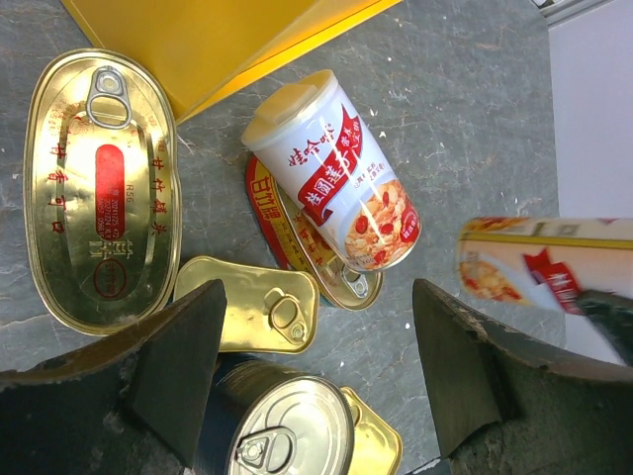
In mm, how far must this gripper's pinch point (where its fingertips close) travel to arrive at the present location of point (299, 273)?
114

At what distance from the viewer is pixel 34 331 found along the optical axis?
8.14 inches

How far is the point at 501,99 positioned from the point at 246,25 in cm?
55.8

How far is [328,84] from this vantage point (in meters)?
0.21

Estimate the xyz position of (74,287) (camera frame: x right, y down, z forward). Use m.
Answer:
(-0.121, 0.025, 0.187)

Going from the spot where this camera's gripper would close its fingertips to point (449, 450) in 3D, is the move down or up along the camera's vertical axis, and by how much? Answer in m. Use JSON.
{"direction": "down", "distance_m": 0.040}

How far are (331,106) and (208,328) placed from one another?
0.442 feet

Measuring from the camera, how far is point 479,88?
55.1 cm

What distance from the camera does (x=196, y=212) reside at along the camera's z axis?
0.886 ft

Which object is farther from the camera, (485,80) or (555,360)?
(485,80)

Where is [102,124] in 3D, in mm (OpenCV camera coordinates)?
(-115, -59, 199)

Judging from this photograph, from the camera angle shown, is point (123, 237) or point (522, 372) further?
point (123, 237)

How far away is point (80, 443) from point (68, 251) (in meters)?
0.15

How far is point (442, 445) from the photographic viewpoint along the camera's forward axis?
112 mm

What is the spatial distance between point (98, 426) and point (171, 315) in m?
0.04

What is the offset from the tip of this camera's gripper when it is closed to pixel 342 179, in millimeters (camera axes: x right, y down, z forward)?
(14, -52, 72)

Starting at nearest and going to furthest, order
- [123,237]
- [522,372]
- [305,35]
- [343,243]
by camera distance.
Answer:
[522,372] < [123,237] < [343,243] < [305,35]

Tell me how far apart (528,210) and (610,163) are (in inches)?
8.58

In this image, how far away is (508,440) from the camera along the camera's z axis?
0.07 metres

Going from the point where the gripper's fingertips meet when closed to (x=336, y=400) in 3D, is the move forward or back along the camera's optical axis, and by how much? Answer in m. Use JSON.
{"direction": "forward", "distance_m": 0.054}

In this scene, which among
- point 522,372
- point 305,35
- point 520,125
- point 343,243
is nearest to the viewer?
point 522,372

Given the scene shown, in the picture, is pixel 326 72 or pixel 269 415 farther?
pixel 326 72

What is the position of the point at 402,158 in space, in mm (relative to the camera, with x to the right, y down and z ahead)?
(87, -86, 424)

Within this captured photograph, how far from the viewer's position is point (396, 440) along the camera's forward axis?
0.31m

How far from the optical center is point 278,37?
14.9cm

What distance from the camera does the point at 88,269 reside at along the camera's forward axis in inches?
7.54

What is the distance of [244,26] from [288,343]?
185 mm
